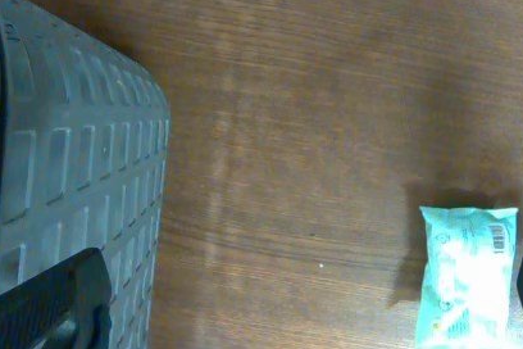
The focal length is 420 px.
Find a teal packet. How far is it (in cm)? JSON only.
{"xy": [471, 234], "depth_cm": 33.6}
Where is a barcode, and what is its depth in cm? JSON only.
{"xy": [499, 235], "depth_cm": 33.8}
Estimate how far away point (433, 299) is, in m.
0.345
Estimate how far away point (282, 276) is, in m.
0.371
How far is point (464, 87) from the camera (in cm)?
36.6
